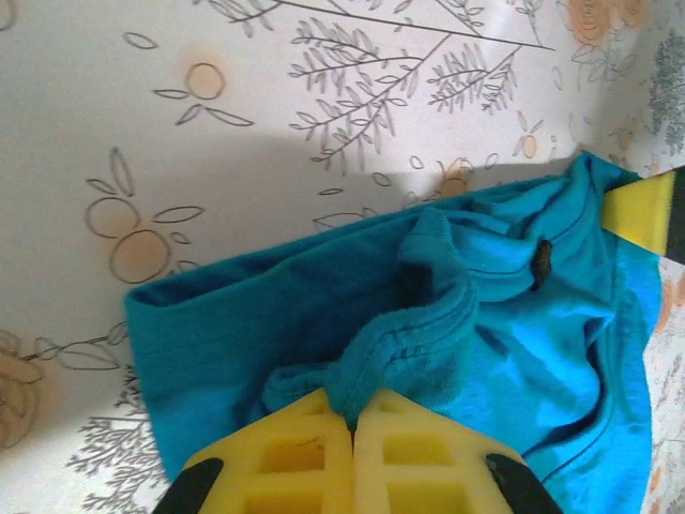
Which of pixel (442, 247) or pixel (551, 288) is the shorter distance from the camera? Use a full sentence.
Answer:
From the camera's viewpoint, the closer of pixel (442, 247) and pixel (551, 288) is pixel (442, 247).
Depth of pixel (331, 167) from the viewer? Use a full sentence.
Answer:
Pixel (331, 167) appears at a camera distance of 11.8 cm.
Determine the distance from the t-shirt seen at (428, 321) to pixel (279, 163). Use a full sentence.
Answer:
Pixel (279, 163) lies at a distance from the t-shirt seen at (428, 321) of about 5.5 cm.
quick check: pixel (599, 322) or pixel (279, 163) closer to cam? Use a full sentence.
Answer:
Comparing how far pixel (599, 322) and pixel (279, 163) are from the camera, the nearer is pixel (279, 163).
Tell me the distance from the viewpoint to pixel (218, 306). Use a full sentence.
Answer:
In camera coordinates, pixel (218, 306) has a depth of 9.9 cm.
